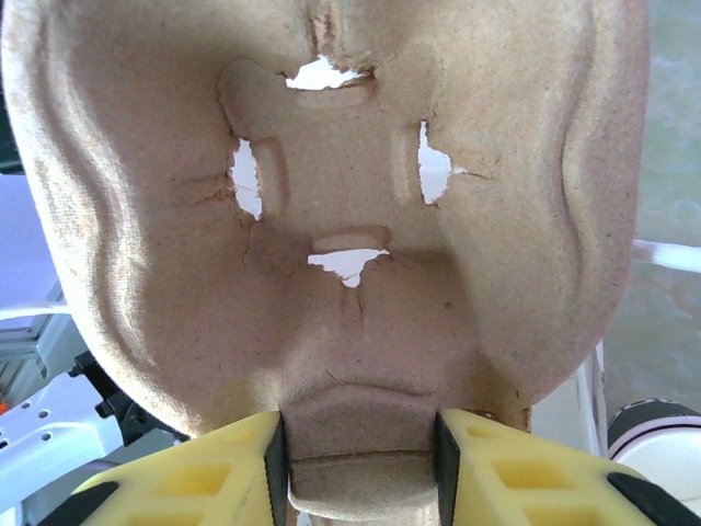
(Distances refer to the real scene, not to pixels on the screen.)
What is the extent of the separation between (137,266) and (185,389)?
0.088ft

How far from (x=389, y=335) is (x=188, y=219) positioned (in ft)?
0.160

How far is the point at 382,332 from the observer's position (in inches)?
3.74

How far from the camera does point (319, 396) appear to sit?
85 mm

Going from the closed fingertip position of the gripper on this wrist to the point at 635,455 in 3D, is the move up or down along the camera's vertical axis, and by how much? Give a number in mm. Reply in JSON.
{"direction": "down", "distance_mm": 55}

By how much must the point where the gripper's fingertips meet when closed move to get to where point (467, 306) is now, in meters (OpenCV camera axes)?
(0.025, -0.027, 0.007)

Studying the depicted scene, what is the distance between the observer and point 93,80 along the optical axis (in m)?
0.070

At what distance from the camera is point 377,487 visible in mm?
87

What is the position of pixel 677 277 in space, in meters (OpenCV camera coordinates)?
(0.230, 0.010, 0.300)

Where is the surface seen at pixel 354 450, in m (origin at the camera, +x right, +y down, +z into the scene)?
(0.000, 0.038, 0.086)

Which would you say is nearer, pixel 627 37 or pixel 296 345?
pixel 627 37

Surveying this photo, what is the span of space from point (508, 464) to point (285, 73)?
0.088 metres

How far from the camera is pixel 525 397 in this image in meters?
0.090

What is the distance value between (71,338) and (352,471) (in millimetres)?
670

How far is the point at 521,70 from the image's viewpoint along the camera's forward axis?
76 mm

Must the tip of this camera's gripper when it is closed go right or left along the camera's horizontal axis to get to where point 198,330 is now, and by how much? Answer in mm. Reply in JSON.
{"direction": "left", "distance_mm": 35}

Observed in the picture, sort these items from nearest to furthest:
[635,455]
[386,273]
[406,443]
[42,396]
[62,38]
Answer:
[62,38]
[406,443]
[386,273]
[635,455]
[42,396]

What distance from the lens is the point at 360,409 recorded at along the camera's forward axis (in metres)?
0.084

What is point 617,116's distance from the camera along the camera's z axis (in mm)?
71

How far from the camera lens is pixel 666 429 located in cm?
20.1

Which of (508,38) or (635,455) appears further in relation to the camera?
(635,455)

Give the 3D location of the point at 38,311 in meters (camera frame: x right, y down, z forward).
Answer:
(-0.470, 0.072, 0.630)

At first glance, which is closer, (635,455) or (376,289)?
(376,289)

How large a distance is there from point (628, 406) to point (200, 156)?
339mm

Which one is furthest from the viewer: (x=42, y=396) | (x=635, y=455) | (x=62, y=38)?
(x=42, y=396)

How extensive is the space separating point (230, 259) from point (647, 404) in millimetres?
315

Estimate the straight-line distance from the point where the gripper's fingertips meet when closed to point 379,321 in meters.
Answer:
0.024
